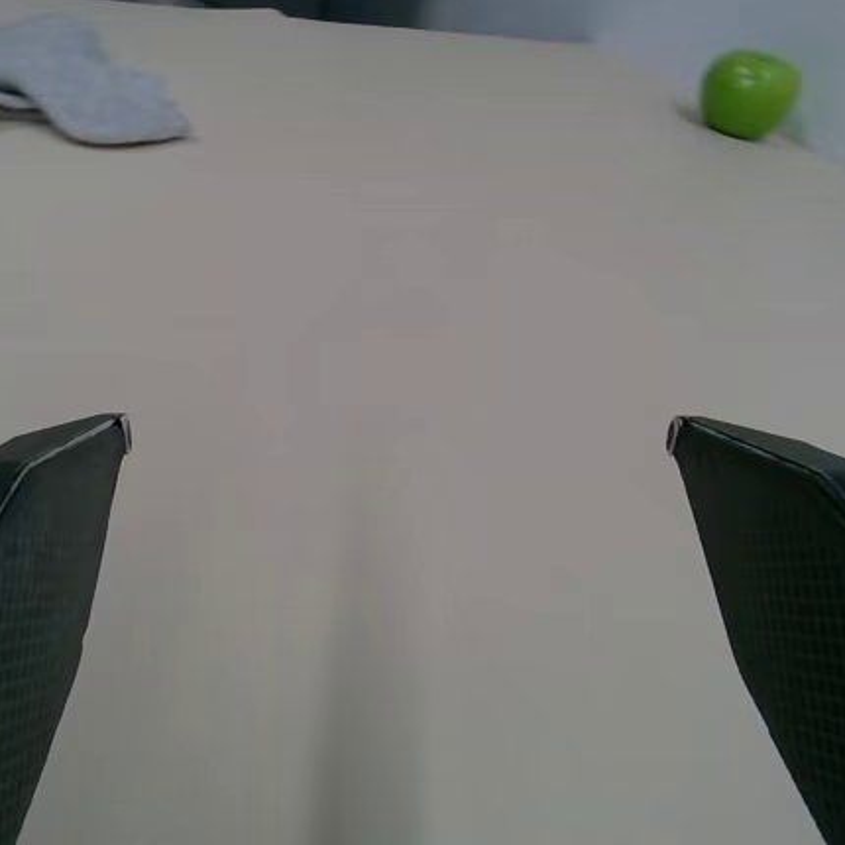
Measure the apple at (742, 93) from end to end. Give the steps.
Real span ≈ 7.7 cm
Edges: (703, 86), (795, 104)
Span in the image = √((795 - 703)² + (104 - 86)²) = 94 px
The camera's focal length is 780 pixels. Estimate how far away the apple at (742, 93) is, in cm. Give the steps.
Depth = focal length · real span / span in the image = 780 · 7.7 / 94 = 63.9 cm
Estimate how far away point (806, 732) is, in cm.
7.2
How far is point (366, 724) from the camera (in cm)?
16.2
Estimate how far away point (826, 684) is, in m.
0.069
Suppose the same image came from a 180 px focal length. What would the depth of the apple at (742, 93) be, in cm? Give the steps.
Depth = focal length · real span / span in the image = 180 · 7.7 / 94 = 14.7 cm
